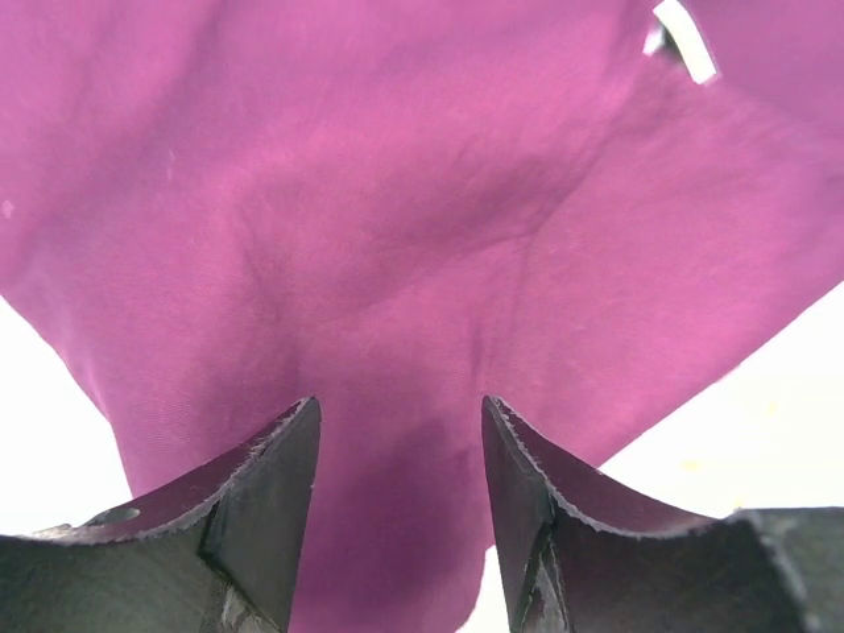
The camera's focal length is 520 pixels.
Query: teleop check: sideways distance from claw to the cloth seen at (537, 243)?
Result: Right 5.8 centimetres
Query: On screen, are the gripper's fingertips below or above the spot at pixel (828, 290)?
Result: Below
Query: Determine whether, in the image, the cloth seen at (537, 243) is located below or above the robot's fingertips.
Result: Above
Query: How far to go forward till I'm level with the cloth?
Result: Around 10.3 centimetres
